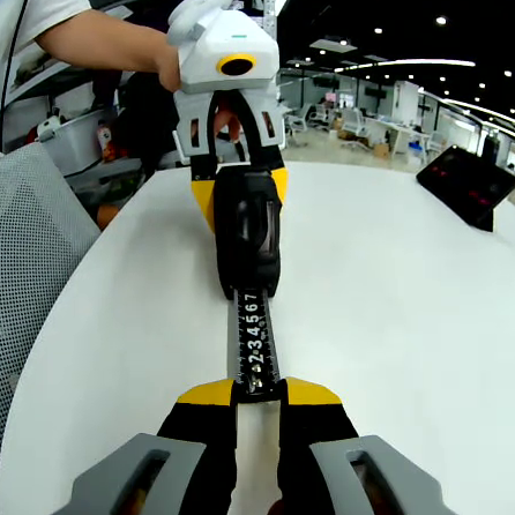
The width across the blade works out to 2 cm.
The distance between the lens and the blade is 13 cm.
